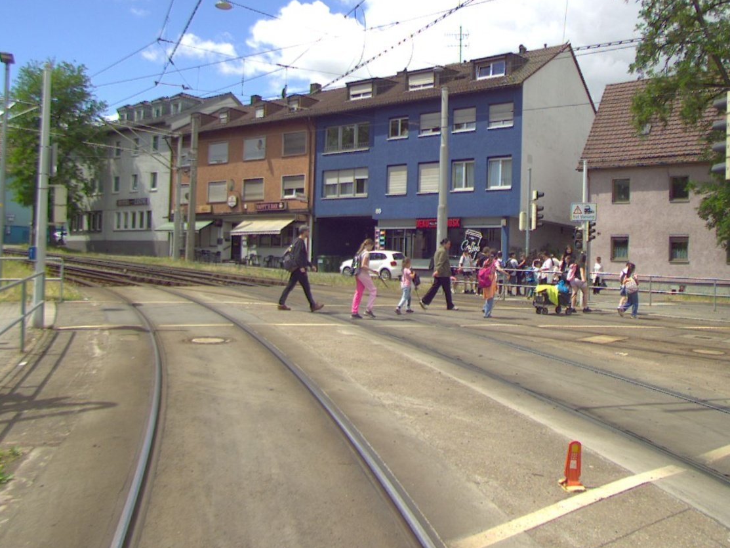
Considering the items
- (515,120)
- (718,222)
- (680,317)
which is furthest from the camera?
(515,120)

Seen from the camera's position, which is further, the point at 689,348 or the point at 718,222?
the point at 718,222

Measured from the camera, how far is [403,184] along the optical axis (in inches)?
1472

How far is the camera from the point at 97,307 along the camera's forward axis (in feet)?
42.8

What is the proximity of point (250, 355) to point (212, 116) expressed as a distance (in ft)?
149

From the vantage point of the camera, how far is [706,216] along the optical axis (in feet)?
89.9

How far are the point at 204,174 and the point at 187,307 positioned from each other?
37012 millimetres

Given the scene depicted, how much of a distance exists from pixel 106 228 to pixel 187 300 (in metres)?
45.8

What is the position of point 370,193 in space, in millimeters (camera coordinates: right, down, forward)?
(378, -4644, 38922)

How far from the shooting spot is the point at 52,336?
9643 mm

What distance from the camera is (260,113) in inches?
1791

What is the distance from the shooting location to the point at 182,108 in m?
52.7

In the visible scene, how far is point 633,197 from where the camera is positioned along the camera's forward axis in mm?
29308

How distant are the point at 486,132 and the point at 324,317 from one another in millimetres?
24088

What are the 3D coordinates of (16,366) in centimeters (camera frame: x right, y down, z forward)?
(-388, 99, 751)

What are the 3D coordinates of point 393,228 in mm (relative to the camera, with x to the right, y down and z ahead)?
(1764, -2617, 38751)

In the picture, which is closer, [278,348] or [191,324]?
[278,348]

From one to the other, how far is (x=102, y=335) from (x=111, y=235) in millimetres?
49948

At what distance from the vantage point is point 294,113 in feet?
138

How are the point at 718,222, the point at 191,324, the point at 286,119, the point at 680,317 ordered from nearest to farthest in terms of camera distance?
the point at 191,324
the point at 680,317
the point at 718,222
the point at 286,119

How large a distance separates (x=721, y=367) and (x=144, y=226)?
50.7 metres

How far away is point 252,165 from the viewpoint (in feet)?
149

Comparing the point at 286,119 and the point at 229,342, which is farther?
the point at 286,119
